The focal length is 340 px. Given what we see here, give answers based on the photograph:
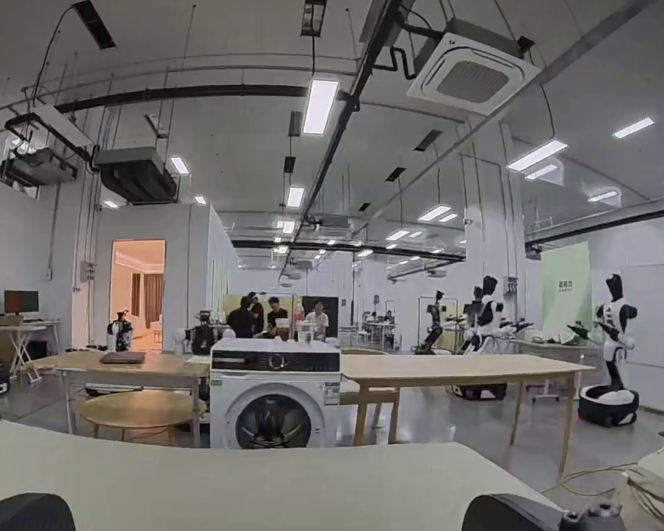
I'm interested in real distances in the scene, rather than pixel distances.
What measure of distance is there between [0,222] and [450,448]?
6.195m

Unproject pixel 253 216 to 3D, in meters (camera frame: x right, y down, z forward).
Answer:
(-1.955, -1.279, 8.585)

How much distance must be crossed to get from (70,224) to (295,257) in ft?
16.368

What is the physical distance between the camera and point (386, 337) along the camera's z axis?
7620 millimetres

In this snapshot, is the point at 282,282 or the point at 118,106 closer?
the point at 118,106

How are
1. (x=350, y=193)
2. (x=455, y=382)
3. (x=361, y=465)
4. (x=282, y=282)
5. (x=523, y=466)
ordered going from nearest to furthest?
1. (x=361, y=465)
2. (x=455, y=382)
3. (x=523, y=466)
4. (x=282, y=282)
5. (x=350, y=193)

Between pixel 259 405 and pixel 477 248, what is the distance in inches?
247.44

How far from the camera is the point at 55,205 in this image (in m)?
4.860

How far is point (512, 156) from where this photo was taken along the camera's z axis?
265.93 inches

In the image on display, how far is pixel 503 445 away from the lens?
91.79 inches

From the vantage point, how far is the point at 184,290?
5.919 metres

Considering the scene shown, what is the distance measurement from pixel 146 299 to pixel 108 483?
6.075 meters

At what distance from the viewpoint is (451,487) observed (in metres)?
0.742

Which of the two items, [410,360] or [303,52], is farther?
[303,52]

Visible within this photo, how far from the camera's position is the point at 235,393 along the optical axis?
135.1 cm

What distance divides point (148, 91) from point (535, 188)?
9.137 metres

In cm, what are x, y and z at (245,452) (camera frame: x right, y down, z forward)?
(-25.2, 57.0, 91.2)

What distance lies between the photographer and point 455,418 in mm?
3158

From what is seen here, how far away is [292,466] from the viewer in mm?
847

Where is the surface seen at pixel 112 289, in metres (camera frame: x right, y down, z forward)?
(-4.160, 0.317, 5.629)

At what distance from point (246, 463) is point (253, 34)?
5584 mm

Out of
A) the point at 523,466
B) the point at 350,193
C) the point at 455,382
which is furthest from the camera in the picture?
the point at 350,193

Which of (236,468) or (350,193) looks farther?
(350,193)
